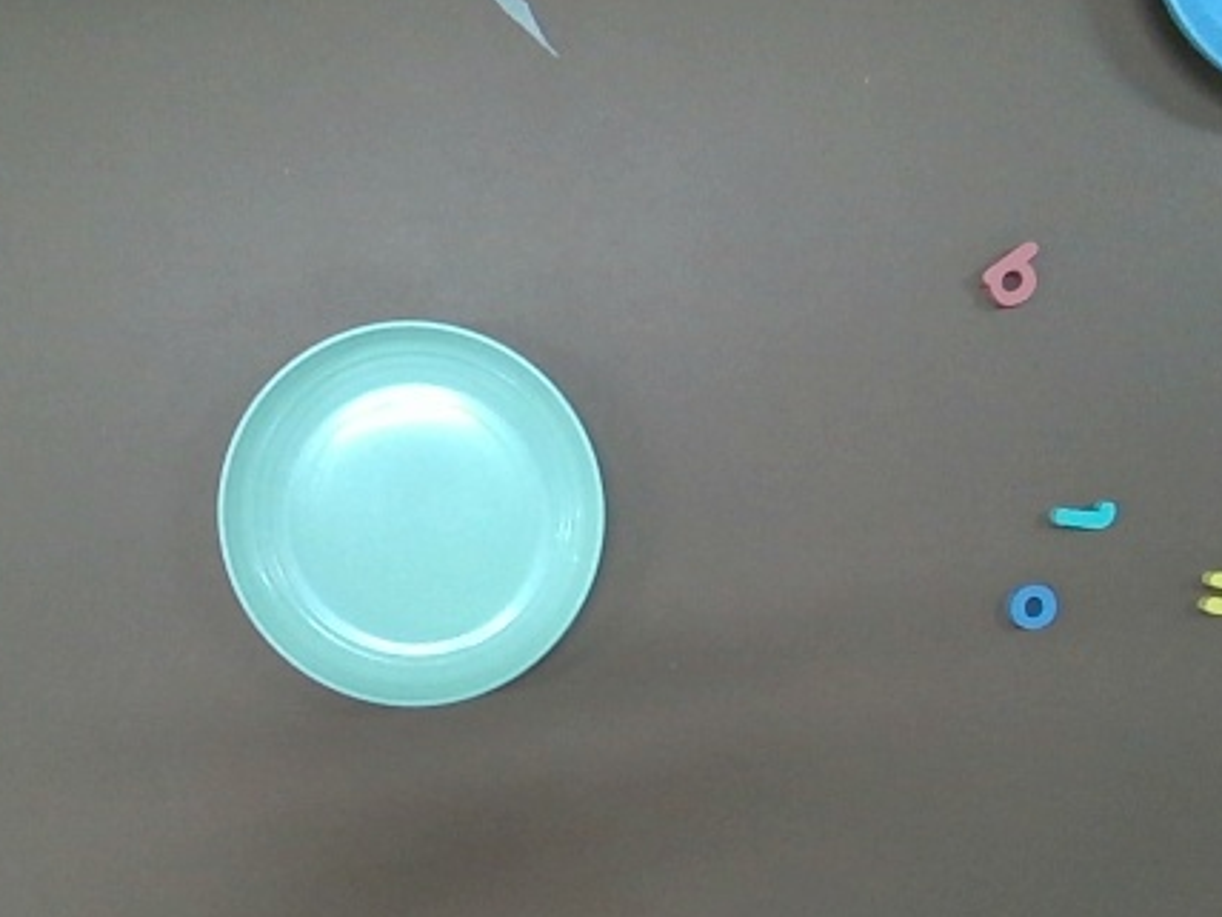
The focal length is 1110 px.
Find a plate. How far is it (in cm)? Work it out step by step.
Location: (412, 504)
Opposite edges: (276, 377), (548, 650)
Span in the image = √((548 − 276)² + (650 − 377)²) = 385 px
Real span ≈ 19.7 cm
Distance = focal length × real span / span in the image = 1110 × 19.7 / 385 = 56.8 cm
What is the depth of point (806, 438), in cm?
58.9
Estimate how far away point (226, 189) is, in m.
0.568
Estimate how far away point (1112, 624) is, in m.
0.605
